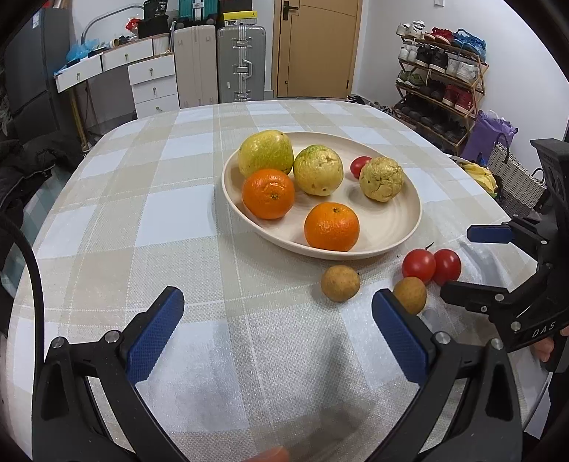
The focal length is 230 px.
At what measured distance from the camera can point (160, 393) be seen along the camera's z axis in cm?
9.4

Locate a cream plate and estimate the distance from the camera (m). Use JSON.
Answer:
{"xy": [390, 228], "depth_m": 0.194}

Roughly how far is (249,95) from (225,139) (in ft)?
4.87

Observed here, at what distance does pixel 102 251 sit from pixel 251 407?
18.1cm

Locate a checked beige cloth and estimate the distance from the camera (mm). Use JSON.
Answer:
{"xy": [173, 221], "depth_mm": 191}

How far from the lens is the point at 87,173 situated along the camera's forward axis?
24.5 centimetres

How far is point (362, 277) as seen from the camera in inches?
6.40

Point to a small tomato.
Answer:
(359,166)

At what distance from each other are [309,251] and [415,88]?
176.3cm

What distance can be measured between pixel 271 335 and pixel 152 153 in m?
0.30

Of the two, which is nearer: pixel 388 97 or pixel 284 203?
pixel 284 203

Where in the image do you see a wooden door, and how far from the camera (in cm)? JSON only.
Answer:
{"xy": [316, 44], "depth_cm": 170.8}

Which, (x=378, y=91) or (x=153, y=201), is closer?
(x=153, y=201)

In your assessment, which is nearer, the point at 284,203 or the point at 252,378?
the point at 252,378

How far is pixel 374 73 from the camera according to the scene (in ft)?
5.90

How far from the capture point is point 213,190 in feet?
0.74

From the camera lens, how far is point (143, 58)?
1.01 metres

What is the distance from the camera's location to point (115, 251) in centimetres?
16.0

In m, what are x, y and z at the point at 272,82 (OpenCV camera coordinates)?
(-0.109, -1.511, 1.924)

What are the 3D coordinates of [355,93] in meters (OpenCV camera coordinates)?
(0.852, -1.614, 2.197)

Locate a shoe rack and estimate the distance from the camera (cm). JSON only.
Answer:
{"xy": [441, 85], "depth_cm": 102.3}

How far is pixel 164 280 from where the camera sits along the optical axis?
0.490 ft
